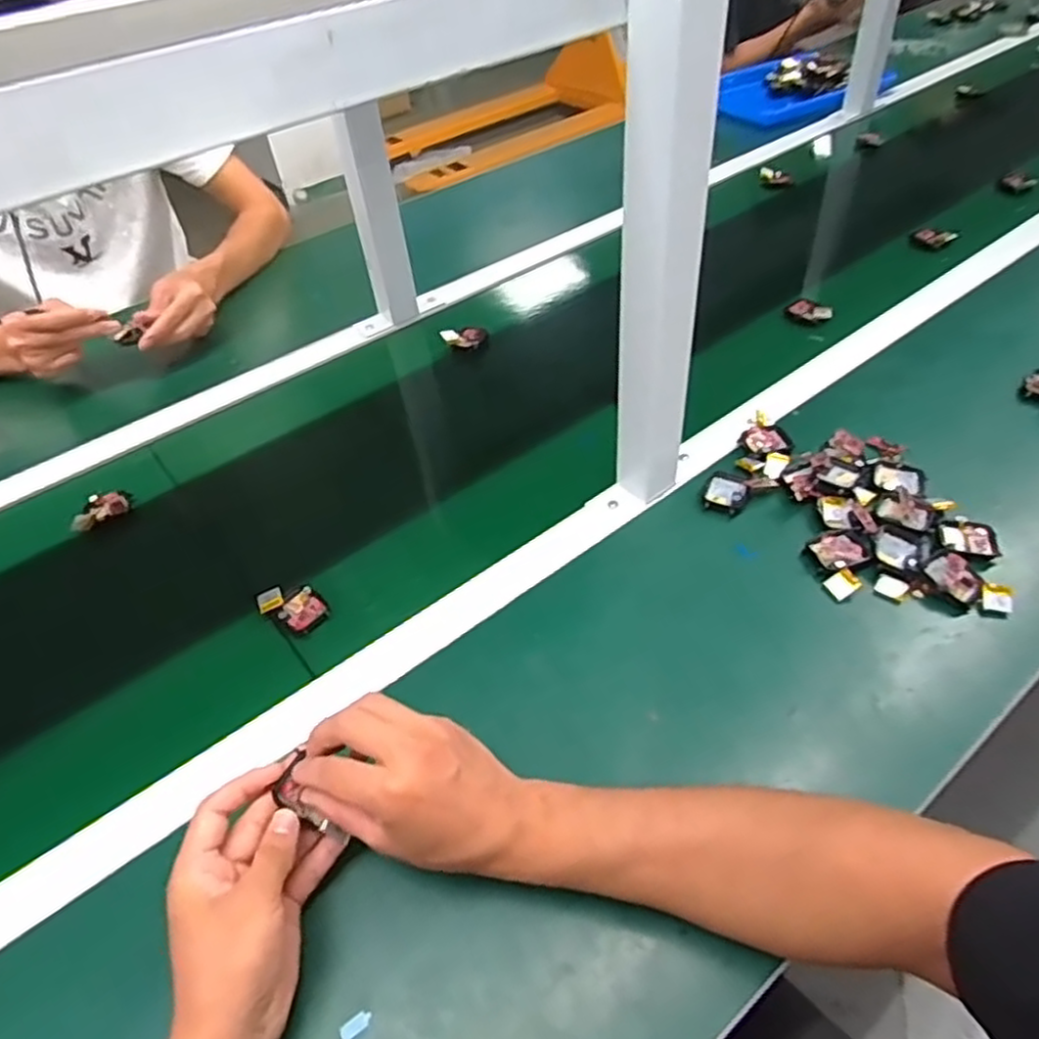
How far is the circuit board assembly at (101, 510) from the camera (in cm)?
69.0
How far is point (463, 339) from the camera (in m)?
0.84
